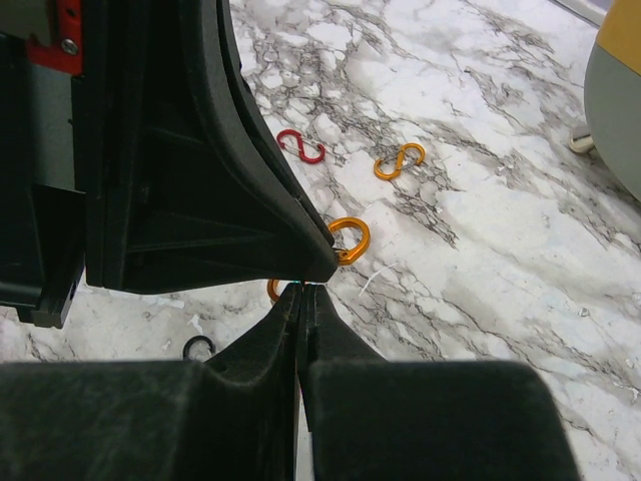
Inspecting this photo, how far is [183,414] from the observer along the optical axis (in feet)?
0.102

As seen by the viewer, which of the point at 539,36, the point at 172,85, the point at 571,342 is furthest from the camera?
the point at 539,36

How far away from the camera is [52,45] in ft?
0.197

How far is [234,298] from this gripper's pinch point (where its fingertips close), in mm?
167

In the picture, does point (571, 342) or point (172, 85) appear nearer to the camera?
point (172, 85)

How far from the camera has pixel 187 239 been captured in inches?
4.74

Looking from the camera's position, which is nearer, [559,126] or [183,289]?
[183,289]

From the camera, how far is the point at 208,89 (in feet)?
0.256

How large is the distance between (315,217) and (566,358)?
232 millimetres

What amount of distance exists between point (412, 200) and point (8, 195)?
29.7cm

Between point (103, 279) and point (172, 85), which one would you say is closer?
point (172, 85)

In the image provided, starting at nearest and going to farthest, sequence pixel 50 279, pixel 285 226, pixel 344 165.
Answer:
1. pixel 50 279
2. pixel 285 226
3. pixel 344 165

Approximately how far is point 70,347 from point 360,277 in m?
0.222

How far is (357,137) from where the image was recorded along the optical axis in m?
0.375

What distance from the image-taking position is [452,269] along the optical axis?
308mm

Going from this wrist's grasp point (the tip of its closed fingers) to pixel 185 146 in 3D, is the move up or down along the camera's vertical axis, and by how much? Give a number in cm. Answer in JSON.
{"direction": "up", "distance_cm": 4.3}

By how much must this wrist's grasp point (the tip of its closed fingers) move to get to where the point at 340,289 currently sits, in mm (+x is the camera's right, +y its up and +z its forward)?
(20, -18, 154)

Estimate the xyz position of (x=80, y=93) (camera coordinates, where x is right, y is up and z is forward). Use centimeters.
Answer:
(-4.1, 2.5, 6.6)

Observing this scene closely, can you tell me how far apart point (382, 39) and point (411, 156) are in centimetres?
17.3

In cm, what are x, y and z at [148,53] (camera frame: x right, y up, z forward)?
(-3.1, 3.4, 7.0)

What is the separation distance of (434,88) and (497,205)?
14.9 centimetres

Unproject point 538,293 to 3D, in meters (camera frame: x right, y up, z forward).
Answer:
(0.164, -0.038, 0.296)

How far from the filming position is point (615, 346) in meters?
0.276

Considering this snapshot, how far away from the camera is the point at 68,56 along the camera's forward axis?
6.1 cm

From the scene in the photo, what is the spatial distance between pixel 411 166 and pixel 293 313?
0.276m

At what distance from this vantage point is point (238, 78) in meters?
0.109

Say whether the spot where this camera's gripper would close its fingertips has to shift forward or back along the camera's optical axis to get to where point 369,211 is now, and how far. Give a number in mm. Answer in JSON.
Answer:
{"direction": "forward", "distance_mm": 186}
